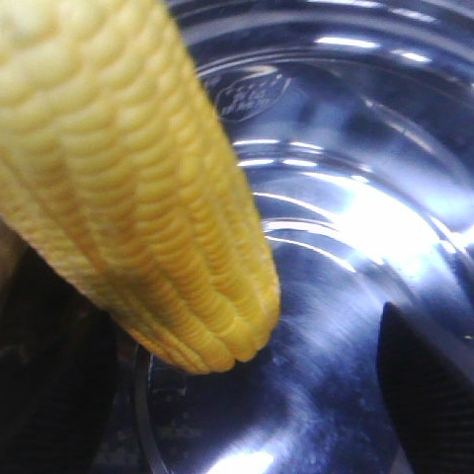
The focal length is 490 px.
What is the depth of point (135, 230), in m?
0.086
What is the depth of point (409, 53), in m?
0.160
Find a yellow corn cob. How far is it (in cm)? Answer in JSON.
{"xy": [81, 123], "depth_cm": 7.0}
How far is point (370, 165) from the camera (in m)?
0.201
